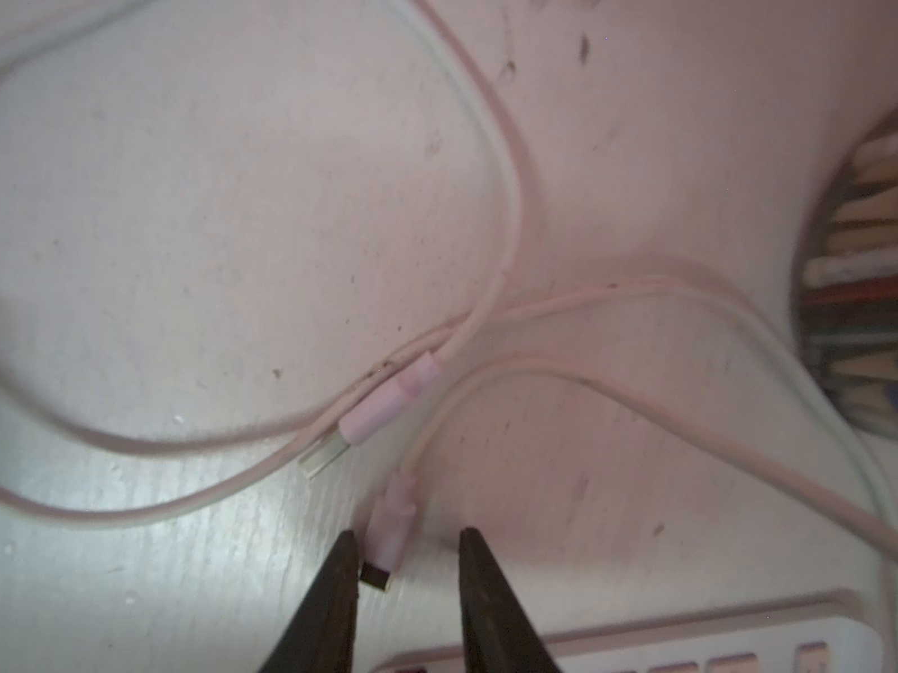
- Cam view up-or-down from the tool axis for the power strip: down
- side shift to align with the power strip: right by 11.3 cm
